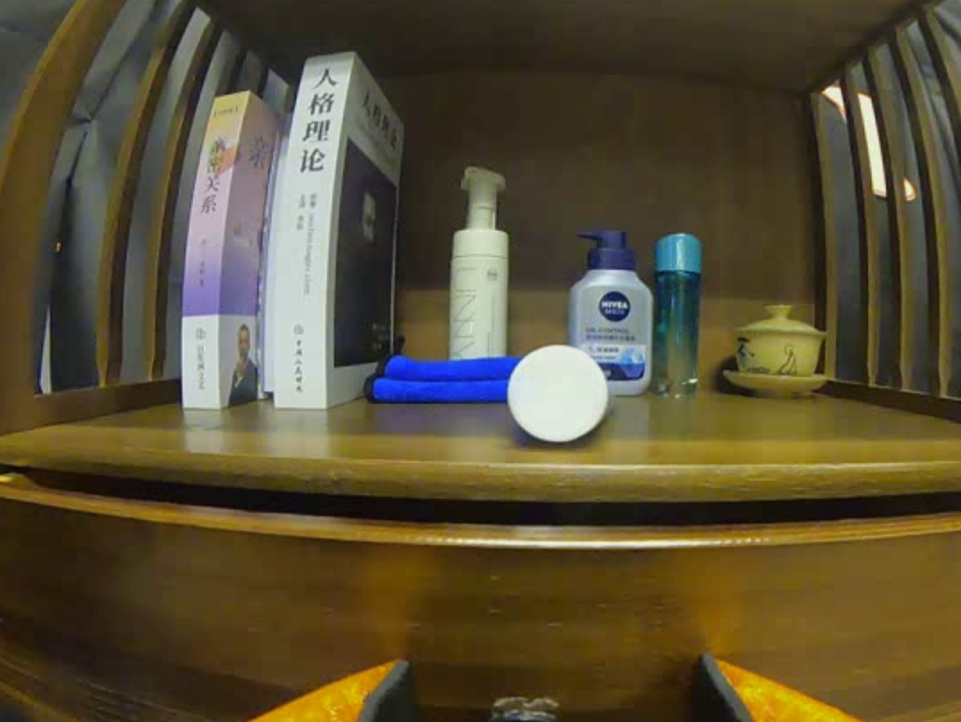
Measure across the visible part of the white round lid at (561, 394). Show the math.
Actual size: about 3.7 cm
Endpoints: (508, 394), (610, 394)
Apparent size = 610 - 508 = 102 px
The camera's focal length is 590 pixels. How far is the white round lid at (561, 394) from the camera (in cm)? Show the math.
Distance from the camera = focal length * actual size / apparent size = 590 * 3.7 / 102 = 21.4 cm
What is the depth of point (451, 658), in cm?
14.3
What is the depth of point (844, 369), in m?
0.483
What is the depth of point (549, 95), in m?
0.473
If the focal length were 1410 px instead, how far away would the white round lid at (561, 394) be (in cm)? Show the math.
Distance from the camera = focal length * actual size / apparent size = 1410 * 3.7 / 102 = 51.1 cm
